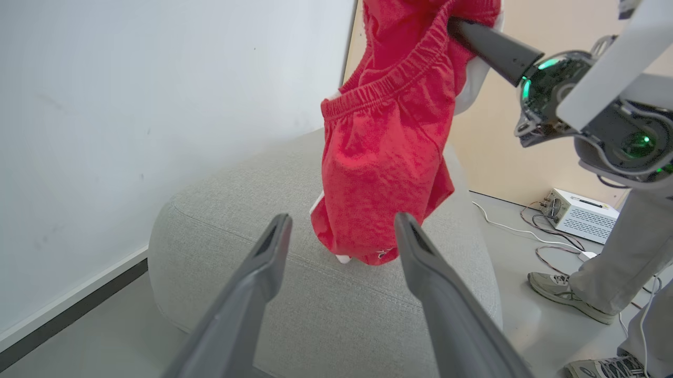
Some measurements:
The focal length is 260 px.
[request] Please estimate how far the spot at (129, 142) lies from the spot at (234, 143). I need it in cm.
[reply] 32.6
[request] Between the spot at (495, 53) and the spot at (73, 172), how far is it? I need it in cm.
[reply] 63.7
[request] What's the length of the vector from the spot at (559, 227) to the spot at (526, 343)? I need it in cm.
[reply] 91.1
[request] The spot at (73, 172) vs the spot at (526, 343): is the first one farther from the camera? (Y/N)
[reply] N.
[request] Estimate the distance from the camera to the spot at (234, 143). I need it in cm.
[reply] 81.7
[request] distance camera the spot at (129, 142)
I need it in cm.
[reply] 51.3
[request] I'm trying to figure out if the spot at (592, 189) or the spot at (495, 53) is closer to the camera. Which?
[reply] spot at (495, 53)
